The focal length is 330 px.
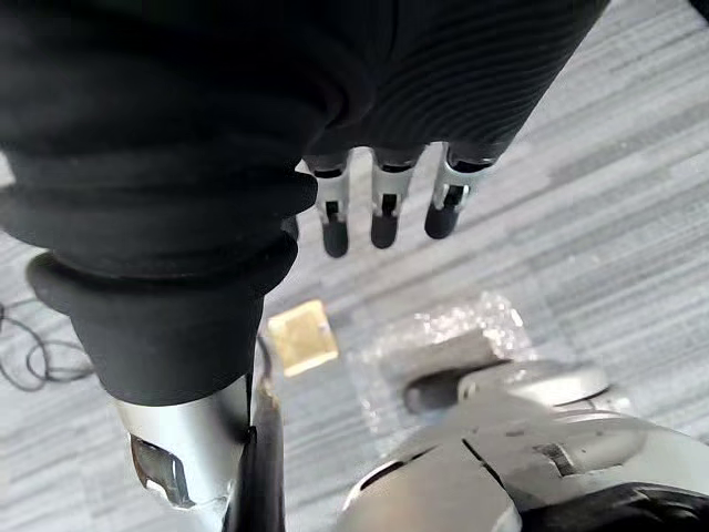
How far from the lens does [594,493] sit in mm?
146

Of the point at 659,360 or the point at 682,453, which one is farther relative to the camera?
the point at 659,360

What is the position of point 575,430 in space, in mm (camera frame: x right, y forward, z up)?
(136, 199, -90)

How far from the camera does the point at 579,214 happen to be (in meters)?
0.561

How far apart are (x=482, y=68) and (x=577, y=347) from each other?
23.23 inches

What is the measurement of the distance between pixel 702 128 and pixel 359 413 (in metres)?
0.746

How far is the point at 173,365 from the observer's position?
0.062 m

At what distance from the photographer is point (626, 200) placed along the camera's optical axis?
0.553m

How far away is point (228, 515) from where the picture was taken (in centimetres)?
6.1

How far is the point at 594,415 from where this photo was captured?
0.233 metres

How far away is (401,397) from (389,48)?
1.816 feet

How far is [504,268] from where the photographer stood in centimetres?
56.5

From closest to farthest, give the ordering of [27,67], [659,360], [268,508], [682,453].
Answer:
[27,67] → [268,508] → [682,453] → [659,360]

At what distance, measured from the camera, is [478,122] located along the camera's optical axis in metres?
0.097

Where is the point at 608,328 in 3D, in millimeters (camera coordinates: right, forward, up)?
(417, 531, -78)

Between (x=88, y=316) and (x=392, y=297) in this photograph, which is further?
(x=392, y=297)

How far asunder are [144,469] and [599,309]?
2.118 ft

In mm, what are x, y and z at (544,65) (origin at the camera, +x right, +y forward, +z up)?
(45, 75, 48)

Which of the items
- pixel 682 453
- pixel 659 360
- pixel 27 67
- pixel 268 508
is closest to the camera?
pixel 27 67

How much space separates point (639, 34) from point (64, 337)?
124.1 centimetres

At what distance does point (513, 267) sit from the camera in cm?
56.3

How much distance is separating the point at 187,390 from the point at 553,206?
2.126ft
